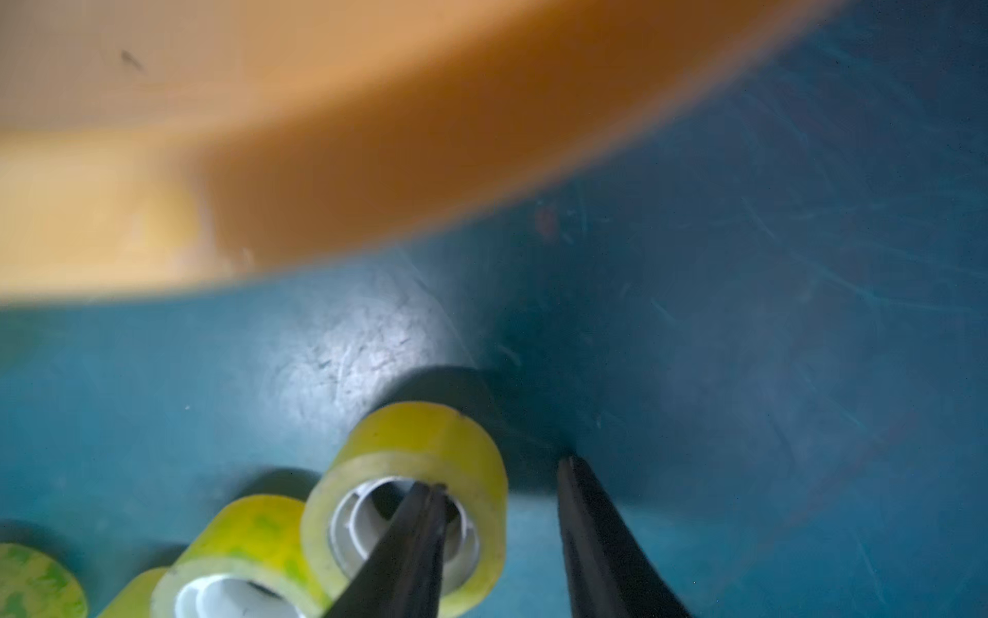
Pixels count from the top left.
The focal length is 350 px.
Q: Which direction on screen, down or up, brings the yellow roll seen at (135, 597) to the tape roll seen at (417, 441)?
A: up
Q: The yellow roll seen at (135, 597) stays where it is. Does the tape roll seen at (417, 441) need to be moved left or right to reach it?
A: left
